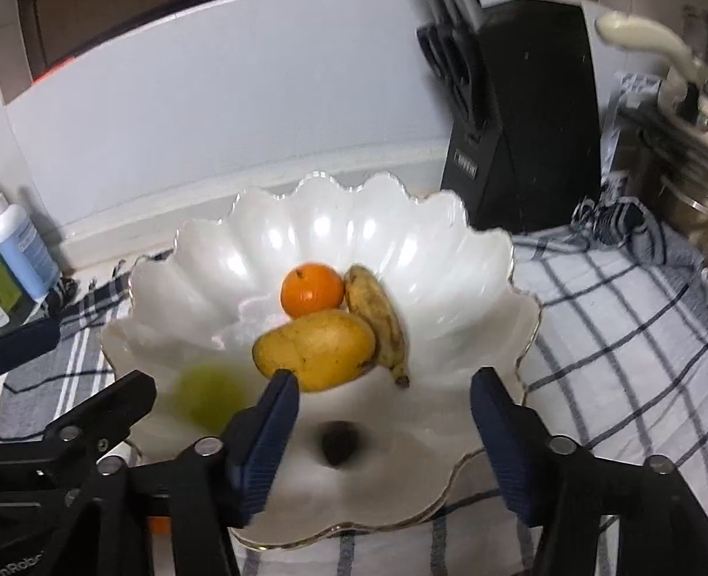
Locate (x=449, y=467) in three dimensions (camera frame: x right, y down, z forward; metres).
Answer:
(0.041, 0.081, 0.145)

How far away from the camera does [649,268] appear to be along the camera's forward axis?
27.1cm

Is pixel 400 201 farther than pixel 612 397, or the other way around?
pixel 400 201

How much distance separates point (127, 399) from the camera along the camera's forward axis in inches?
4.42

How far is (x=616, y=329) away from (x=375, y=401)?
0.205 m

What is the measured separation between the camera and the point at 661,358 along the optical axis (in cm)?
21.1

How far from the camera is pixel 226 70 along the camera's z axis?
290mm

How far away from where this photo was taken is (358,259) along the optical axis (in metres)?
0.306

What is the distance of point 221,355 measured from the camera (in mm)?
265

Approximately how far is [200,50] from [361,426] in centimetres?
35.2

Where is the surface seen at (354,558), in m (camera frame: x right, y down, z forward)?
(-0.003, 0.151, 0.161)

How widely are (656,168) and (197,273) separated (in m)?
0.463

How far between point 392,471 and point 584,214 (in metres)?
0.311

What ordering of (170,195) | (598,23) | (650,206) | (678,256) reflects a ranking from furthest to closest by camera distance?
(170,195) → (650,206) → (678,256) → (598,23)

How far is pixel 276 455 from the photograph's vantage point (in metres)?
0.089

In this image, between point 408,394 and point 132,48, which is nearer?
point 408,394

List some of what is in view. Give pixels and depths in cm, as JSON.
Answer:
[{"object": "dark plum", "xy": [341, 443], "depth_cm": 20.7}, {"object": "brown-speckled banana", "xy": [378, 317], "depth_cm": 24.0}, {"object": "cloth", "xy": [643, 345], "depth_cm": 22.4}]

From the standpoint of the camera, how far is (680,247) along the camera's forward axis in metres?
0.246
